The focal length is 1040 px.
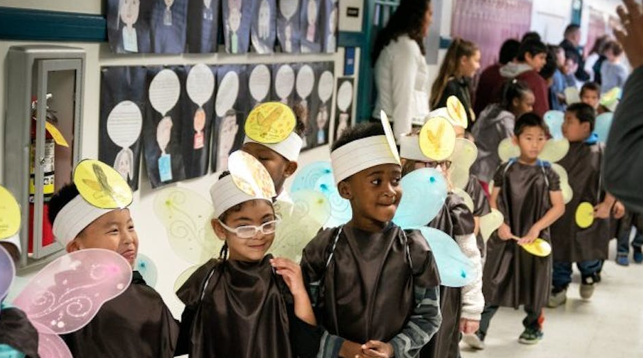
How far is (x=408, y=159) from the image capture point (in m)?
3.60

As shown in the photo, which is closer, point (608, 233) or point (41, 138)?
point (41, 138)

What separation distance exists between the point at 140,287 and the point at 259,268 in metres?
0.29

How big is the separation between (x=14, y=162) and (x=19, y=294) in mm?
1306

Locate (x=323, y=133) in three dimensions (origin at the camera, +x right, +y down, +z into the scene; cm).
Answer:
(1, -27, 623)

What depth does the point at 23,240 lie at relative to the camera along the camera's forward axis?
3.35 metres

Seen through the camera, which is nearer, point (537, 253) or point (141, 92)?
point (141, 92)

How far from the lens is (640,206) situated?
1.36 m

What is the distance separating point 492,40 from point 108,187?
9.01 m

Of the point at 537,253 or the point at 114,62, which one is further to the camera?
the point at 537,253

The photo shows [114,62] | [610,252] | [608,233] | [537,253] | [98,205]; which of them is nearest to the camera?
[98,205]

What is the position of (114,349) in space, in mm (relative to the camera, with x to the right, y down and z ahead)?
(-458, 379, 2337)

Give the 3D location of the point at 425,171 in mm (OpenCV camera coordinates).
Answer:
(319, -22, 3174)

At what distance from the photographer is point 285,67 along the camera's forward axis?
5.52 meters

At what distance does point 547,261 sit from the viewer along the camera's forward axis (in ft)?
16.8

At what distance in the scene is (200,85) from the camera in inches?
180

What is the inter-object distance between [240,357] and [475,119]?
232 inches

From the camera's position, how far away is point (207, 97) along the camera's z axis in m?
4.67

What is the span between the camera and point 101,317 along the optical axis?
7.65 feet

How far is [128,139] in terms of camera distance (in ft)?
13.1

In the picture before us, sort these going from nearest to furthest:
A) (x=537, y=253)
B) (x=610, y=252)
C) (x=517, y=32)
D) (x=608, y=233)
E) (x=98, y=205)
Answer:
1. (x=98, y=205)
2. (x=537, y=253)
3. (x=608, y=233)
4. (x=610, y=252)
5. (x=517, y=32)

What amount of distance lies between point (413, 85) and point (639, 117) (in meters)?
5.43

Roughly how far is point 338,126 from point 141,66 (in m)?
2.61
